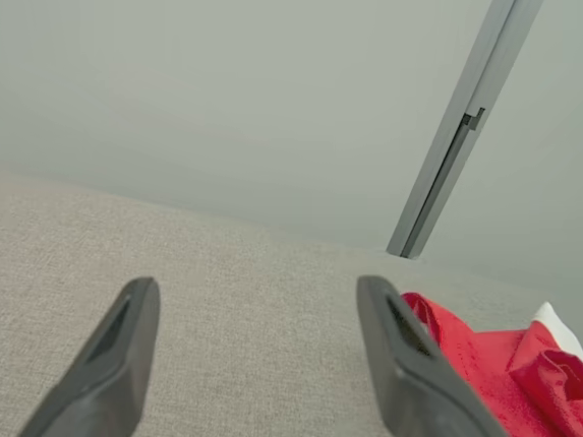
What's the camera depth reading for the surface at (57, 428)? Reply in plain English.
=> The depth is 6.4 cm.
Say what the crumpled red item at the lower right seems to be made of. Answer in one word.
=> Fabric
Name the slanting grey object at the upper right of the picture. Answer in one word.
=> Post
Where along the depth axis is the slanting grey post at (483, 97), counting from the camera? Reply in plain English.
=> Roughly 77.4 cm from the viewpoint.
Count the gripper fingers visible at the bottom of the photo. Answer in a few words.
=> Two fingers
